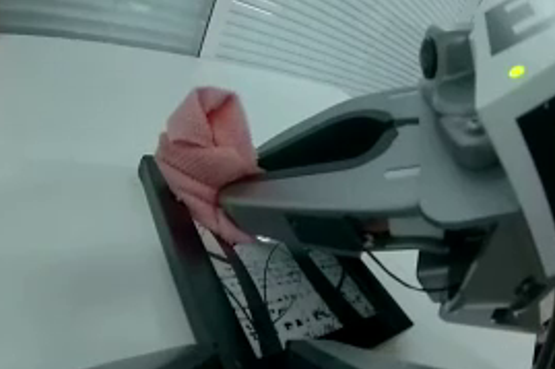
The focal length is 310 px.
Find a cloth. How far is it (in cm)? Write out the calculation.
Pixel: (205, 145)
Endpoints: (206, 87), (206, 227)
Size in pixels = 227 - 87 = 140 px
Physical size ≈ 7.3 cm
Distance from the camera = focal length · physical size / size in pixels = 310 · 7.3 / 140 = 16.2 cm
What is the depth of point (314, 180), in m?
0.128
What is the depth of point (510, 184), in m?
0.072
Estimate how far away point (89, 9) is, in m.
0.405
